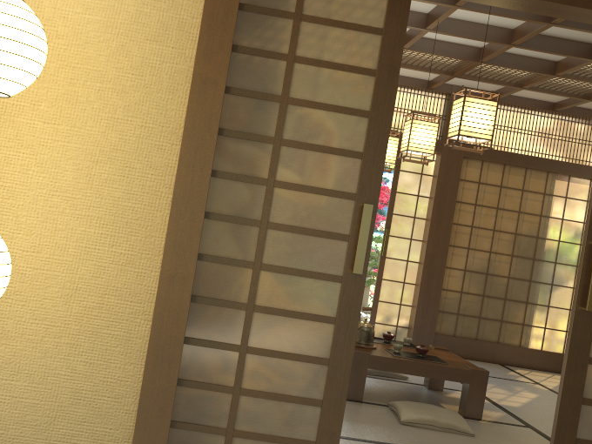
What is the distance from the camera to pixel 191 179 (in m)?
3.08

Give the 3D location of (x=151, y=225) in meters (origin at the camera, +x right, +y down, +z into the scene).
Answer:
(-0.59, 0.01, 3.12)

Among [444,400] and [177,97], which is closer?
[177,97]

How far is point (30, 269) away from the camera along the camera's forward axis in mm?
3057

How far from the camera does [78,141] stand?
3.08 metres

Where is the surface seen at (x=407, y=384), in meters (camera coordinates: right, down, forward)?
(0.92, 1.35, 6.51)

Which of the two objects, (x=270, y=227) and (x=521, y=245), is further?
(x=521, y=245)

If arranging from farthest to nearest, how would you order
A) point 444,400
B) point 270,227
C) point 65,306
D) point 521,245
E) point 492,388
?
point 521,245 → point 492,388 → point 444,400 → point 270,227 → point 65,306

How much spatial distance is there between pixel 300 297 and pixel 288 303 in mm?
59

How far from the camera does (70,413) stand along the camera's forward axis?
3.08 metres

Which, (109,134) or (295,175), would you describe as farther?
(295,175)

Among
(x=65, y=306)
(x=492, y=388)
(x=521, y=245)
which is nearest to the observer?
(x=65, y=306)

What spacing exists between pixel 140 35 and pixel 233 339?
52.2 inches

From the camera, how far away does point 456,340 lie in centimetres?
878

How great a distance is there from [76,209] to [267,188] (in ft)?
2.64

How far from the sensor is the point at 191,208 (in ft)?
10.1

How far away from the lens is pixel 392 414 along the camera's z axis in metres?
5.25

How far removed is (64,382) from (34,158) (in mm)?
917

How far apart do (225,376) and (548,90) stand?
5.85m

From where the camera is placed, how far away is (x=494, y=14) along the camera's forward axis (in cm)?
569

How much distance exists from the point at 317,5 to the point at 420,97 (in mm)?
5595

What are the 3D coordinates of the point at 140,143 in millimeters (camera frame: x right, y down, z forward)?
(-632, -321, 3106)

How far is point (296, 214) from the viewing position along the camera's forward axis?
3322 mm
